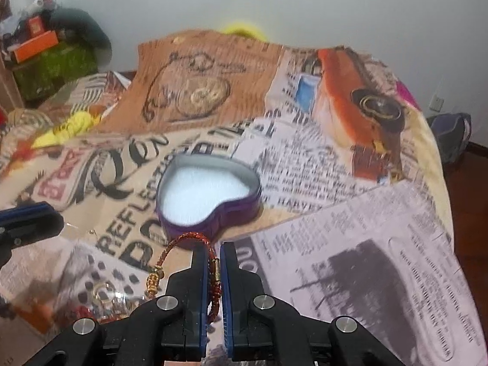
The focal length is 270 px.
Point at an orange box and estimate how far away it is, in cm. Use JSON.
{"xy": [46, 40], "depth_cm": 116.3}
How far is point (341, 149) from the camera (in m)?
0.330
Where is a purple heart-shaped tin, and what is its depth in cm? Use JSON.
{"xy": [206, 195], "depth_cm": 25.0}
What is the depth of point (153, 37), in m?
1.429
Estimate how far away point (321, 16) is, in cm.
106.0
